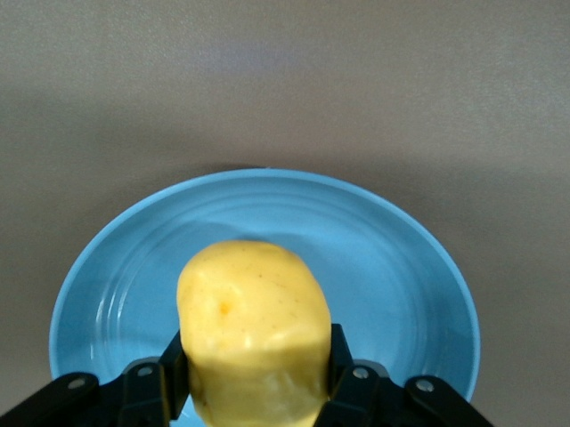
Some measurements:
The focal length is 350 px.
(1) Tell me which of the potato seen at (253, 329) and the point at (2, 284) is more distant from the lens.
Solution: The point at (2, 284)
(2) For the log: distance between the point at (361, 207) and the potato seen at (253, 329)?
Solution: 2.6 inches
(3) Please tell me the depth of the point at (45, 341) as seen from the camera.
Solution: 7.0 inches
(4) Looking at this photo, what's the depth of the point at (127, 350)?
Solution: 6.7 inches
(5) Camera distance of the point at (131, 104)?
Solution: 5.7 inches
